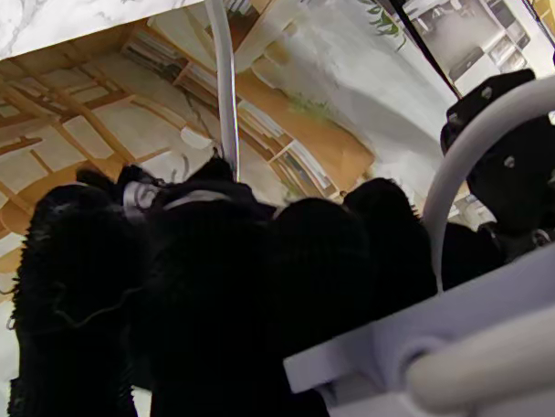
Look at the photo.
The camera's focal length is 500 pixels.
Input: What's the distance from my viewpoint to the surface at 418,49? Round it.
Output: 125 cm
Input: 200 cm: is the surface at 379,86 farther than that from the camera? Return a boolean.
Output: False
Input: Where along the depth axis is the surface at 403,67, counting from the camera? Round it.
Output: 123 cm
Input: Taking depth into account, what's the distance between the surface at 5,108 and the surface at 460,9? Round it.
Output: 283 cm
